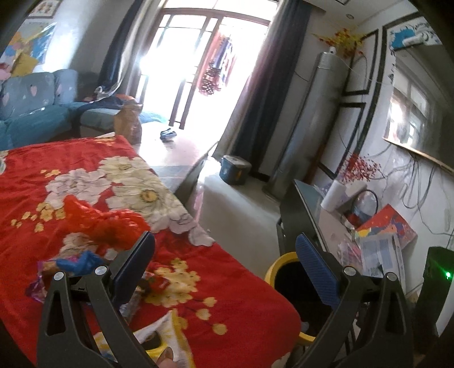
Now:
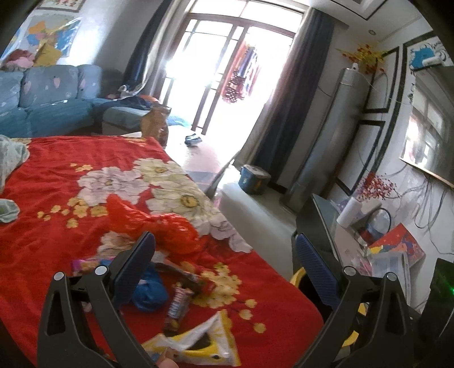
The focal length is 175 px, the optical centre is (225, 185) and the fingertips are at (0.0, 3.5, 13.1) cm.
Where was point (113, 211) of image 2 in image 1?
[70, 212]
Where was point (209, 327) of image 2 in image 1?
[157, 327]
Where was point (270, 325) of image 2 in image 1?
[232, 326]
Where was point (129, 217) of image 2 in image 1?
[84, 216]
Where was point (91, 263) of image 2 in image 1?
[51, 263]
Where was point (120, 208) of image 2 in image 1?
[76, 208]
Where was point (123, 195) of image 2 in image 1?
[85, 195]
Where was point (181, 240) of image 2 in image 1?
[131, 236]
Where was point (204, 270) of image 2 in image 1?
[159, 267]
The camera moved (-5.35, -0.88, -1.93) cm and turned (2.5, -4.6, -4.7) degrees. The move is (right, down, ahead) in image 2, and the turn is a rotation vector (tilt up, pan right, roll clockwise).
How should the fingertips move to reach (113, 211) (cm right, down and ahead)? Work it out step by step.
Same point in image 1: (70, 212)
Lens distortion: too large to triangulate
Depth by eye: about 21.1 cm
Right of the camera: about -16.1 cm
Down from the camera: about 3.7 cm
From the fingertips = (right, down, depth) - fingertips = (-16.1, 3.7, 21.1) - (0.0, 3.5, 13.1) = (-16.1, 0.2, 8.0) cm
Between the fingers? no
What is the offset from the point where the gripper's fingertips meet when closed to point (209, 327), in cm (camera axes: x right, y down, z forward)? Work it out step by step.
Same point in image 1: (157, 327)
Lens distortion: too large to triangulate
Depth by eye: about 14.2 cm
Right of the camera: about -1.8 cm
Down from the camera: about 15.4 cm
From the fingertips = (right, down, depth) - fingertips = (-1.8, 15.4, 14.2) - (0.0, 3.5, 13.1) = (-1.8, 11.9, 1.1) cm
Between the fingers? no
